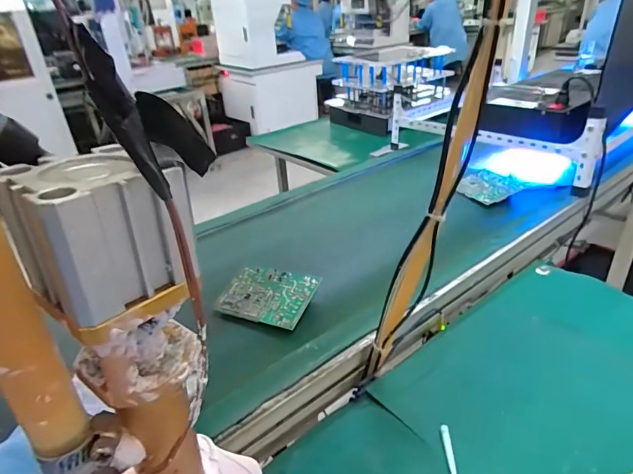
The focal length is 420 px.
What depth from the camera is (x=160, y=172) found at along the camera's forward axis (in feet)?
0.35

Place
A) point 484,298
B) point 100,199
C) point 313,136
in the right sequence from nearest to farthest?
point 100,199, point 484,298, point 313,136

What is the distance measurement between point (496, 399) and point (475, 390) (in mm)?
25

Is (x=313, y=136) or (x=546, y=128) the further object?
(x=313, y=136)

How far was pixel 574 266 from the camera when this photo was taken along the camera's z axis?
166.5cm

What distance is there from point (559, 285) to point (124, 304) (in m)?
0.70

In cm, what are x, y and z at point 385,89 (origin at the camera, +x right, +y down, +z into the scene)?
(23.7, -50.9, 144.7)

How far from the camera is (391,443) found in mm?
465

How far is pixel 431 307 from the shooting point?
601 millimetres

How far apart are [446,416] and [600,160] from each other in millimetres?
645

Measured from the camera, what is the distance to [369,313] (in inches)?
22.55

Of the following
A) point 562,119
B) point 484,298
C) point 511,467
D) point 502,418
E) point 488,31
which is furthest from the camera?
point 562,119

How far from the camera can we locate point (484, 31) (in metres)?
0.34

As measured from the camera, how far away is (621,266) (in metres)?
1.32

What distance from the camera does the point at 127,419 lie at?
15.3 cm

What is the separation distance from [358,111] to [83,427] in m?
1.48

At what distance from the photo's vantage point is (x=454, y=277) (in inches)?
25.19

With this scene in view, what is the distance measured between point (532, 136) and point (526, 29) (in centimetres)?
62.3

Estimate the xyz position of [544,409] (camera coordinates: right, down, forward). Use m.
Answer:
(0.266, 0.201, 0.488)

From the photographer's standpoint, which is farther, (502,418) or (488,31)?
(502,418)

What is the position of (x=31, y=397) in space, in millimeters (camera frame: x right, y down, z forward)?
(-80, 45, 117)

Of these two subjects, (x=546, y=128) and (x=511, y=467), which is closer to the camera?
(x=511, y=467)

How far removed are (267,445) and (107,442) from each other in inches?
14.76
